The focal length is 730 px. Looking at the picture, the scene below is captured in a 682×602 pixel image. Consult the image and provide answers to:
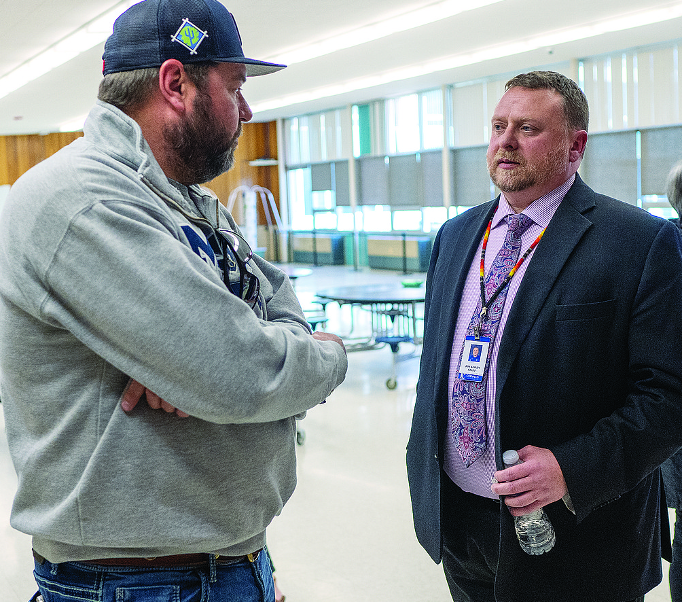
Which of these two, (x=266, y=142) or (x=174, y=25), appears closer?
(x=174, y=25)

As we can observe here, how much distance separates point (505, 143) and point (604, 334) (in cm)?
53

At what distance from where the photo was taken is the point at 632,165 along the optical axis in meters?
12.2

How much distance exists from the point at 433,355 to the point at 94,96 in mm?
14143

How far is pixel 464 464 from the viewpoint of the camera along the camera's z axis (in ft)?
5.68

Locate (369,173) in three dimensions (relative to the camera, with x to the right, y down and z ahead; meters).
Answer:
(0.70, -3.09, 17.64)

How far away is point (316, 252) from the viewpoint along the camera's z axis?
63.0 feet

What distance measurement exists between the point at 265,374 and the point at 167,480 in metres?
0.23

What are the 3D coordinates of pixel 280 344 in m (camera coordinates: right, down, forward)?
(-0.09, 0.06, 1.09)

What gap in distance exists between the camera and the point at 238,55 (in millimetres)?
1241

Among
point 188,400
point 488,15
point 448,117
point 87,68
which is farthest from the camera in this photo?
point 448,117

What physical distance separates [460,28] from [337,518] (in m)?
8.13

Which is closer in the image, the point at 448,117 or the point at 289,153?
the point at 448,117

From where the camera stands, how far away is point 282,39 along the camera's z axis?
34.9ft

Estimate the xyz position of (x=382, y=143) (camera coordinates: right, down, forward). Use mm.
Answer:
(975, -3742, 17242)

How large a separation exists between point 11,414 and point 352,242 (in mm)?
17534

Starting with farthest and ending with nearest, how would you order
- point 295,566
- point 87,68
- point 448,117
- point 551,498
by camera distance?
point 448,117
point 87,68
point 295,566
point 551,498

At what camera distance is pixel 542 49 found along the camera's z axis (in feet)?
37.7

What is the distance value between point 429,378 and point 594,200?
0.60m

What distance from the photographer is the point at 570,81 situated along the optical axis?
6.05 ft

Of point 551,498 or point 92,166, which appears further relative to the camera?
point 551,498

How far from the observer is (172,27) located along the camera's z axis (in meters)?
1.16

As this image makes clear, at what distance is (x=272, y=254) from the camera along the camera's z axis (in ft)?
67.3
